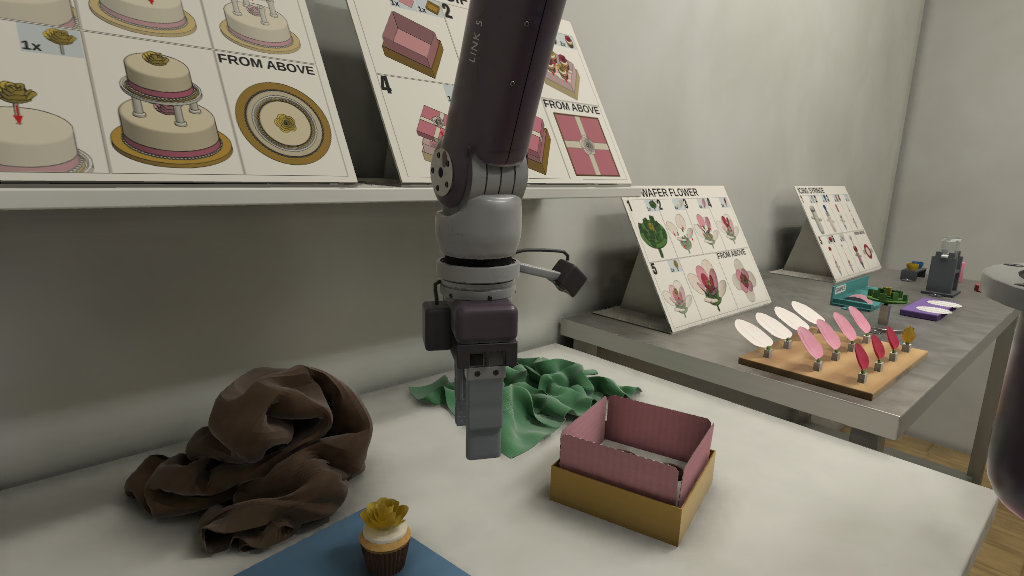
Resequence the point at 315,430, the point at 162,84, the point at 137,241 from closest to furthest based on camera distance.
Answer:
the point at 162,84 < the point at 315,430 < the point at 137,241

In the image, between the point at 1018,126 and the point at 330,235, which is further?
the point at 1018,126

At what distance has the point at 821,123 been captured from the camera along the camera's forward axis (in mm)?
1880

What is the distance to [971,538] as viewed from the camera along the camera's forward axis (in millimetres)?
570

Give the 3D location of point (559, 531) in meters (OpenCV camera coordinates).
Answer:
(0.046, 0.238, 0.559)

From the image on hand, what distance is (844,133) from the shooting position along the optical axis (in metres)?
2.033

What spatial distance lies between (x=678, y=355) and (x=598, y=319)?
223 mm

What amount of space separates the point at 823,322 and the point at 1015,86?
209.7cm

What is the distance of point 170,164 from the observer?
48.0 cm

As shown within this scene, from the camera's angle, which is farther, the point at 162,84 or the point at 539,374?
the point at 539,374

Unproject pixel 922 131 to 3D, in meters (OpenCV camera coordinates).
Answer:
(1.749, -0.667, 2.441)

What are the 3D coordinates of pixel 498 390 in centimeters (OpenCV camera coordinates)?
(-1.1, 8.3, 46.4)

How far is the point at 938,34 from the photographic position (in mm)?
2362

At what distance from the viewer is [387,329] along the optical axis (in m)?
0.887

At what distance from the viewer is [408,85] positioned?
68.0 centimetres

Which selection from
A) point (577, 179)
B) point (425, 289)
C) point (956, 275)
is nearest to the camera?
point (577, 179)

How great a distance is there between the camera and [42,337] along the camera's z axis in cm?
60.1

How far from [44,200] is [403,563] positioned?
0.395 metres

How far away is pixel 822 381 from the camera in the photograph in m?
0.820

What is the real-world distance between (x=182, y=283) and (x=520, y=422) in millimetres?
457

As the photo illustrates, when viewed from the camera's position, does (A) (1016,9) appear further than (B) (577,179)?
Yes

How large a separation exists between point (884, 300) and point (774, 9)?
0.874 metres

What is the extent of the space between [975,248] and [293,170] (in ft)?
9.134
